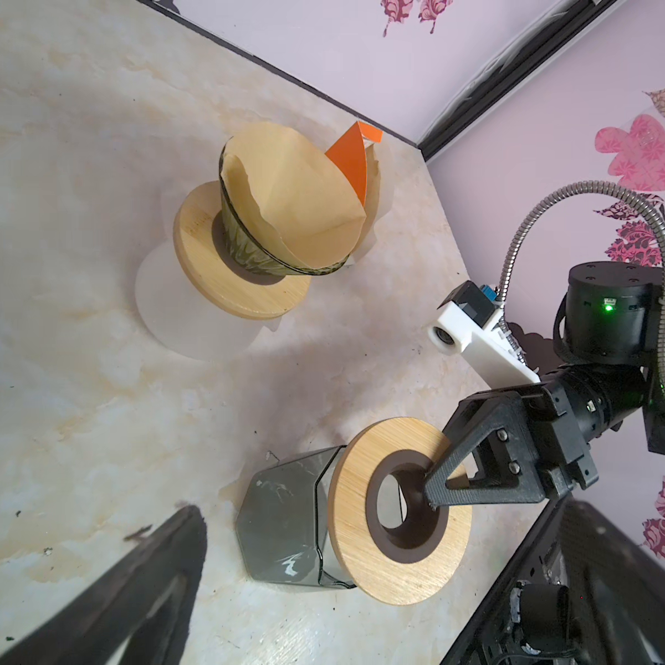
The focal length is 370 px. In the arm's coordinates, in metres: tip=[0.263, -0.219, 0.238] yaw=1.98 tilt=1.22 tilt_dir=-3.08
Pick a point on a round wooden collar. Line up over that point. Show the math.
Round wooden collar: at (251, 296)
Where the gripper would land: (123, 573)
Offset right in the picture ≈ 0.001 m
Offset up in the picture ≈ 0.142 m
Picture right, in the arm's axes = (cos(yaw), sin(yaw)) = (cos(1.98), sin(1.98)) = (-0.398, 0.917)
Picture up, in the arm's axes = (-sin(yaw), cos(yaw)) = (-0.917, -0.398)
Move = offset right · picture right + offset up · picture up = 0.001 · (-0.398, 0.917) + 0.142 · (-0.917, -0.398) = (-0.131, -0.056) m
Target = tip + move = (0.263, -0.219) + (-0.131, -0.056) = (0.132, -0.275) m
Length of the move = √((-0.131)² + (-0.056)²) = 0.142 m
Lined up before moving (within 0.02 m)? 0.142 ≥ 0.02, so no
